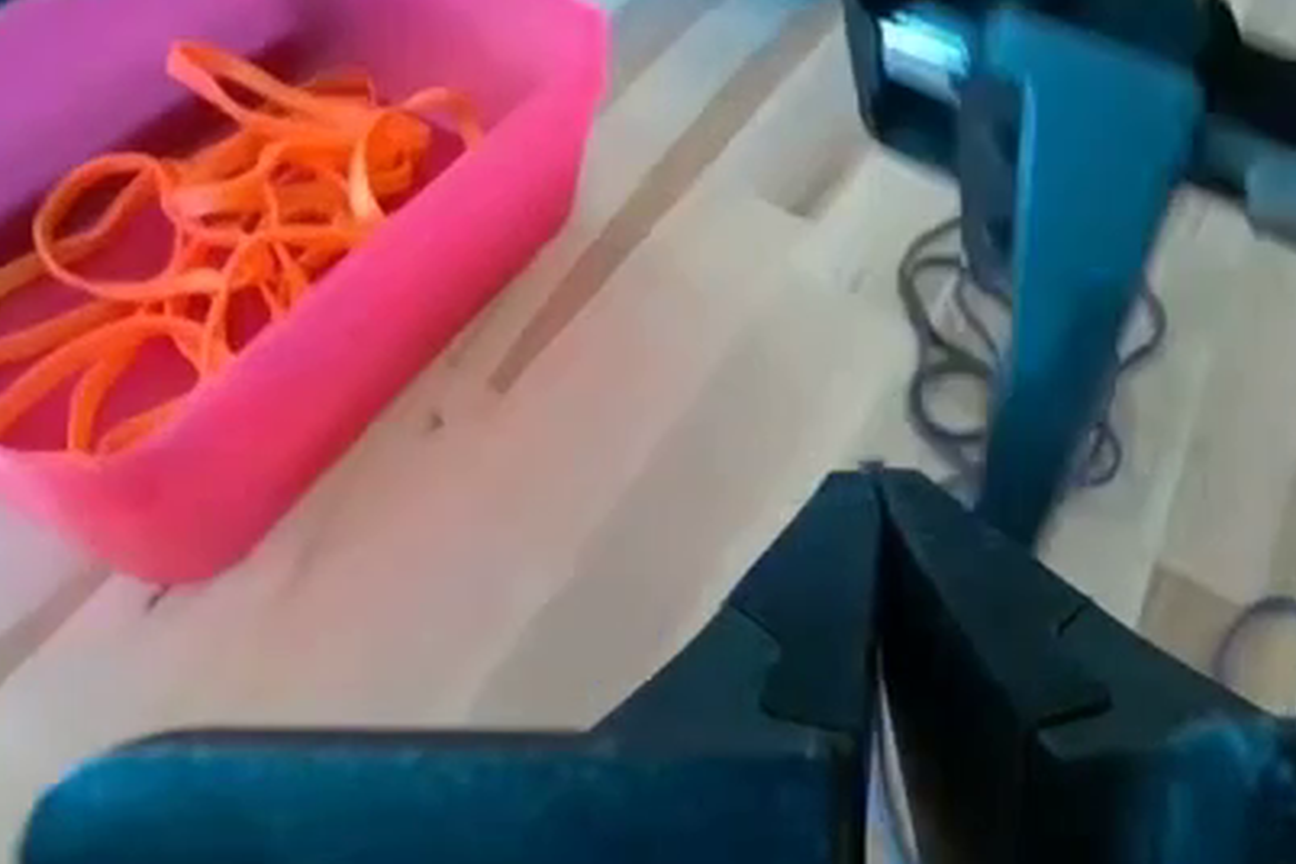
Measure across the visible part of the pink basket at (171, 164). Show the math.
Physical size ~ 13.7 cm
Edges: (6, 4), (400, 385)
Size in the image = sqrt((400 - 6)**2 + (385 - 4)**2) = 548 px
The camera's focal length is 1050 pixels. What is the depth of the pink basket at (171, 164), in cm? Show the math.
Depth = focal length * physical size / size in the image = 1050 * 13.7 / 548 = 26.2 cm
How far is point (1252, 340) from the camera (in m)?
0.35
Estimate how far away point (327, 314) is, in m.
0.22
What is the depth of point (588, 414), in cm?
28.9
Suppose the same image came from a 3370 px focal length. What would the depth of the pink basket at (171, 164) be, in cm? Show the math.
Depth = focal length * physical size / size in the image = 3370 * 13.7 / 548 = 84.2 cm
